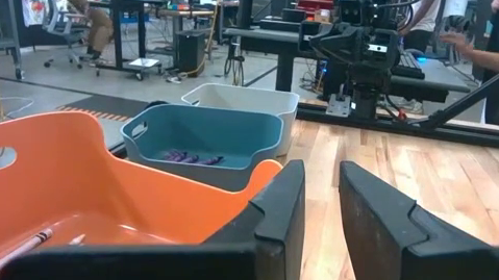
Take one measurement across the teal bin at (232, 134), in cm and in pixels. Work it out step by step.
Actual size: about 18.6 cm
Edge pixels: (124, 138), (275, 155)
Apparent size = sqrt((275 - 124)^2 + (155 - 138)^2) = 152 px
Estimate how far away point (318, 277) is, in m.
0.33
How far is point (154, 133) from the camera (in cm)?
50.7
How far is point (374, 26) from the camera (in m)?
0.59
